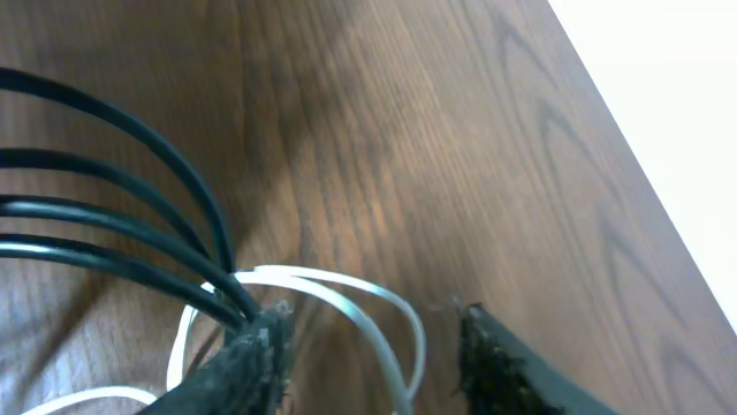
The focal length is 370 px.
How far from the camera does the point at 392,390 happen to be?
177 mm

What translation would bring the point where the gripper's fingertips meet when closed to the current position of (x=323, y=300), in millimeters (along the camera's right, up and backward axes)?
(-20, -10, -83)

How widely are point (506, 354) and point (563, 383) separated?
0.043 feet

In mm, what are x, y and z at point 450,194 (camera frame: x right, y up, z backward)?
(54, 7, -235)

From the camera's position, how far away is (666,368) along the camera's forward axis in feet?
0.867

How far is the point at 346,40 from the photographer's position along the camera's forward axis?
241mm

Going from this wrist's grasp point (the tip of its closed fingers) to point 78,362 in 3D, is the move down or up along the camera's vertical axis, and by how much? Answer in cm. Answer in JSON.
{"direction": "down", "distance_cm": 2.1}

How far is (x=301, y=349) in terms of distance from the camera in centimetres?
16.6

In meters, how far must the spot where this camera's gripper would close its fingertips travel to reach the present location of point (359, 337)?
0.089

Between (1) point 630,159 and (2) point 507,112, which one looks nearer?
(2) point 507,112

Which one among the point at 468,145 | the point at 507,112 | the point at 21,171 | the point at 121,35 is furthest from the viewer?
the point at 507,112

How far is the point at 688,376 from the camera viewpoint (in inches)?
10.67

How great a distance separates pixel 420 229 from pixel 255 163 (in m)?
0.098

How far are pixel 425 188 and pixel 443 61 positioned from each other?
0.360 feet

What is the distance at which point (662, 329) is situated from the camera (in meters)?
0.277

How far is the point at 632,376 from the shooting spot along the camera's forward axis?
24.8 cm

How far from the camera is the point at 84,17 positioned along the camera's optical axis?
175mm

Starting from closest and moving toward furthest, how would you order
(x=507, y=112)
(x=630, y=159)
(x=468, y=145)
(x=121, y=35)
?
(x=121, y=35) < (x=468, y=145) < (x=507, y=112) < (x=630, y=159)

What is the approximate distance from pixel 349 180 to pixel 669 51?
30.7 cm

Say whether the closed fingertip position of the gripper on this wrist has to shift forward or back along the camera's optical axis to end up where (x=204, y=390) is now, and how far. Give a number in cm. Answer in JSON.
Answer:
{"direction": "back", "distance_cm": 3.5}

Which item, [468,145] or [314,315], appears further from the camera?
[468,145]

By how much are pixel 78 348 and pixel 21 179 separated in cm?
7.0

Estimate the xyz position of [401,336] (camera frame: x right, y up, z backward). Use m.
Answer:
(0.018, -0.066, -0.189)

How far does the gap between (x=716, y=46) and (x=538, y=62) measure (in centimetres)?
12.6

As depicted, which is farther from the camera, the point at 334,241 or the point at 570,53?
the point at 570,53

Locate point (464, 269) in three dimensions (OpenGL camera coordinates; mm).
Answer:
(58, -37, -219)

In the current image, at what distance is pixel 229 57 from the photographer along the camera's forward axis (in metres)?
0.201
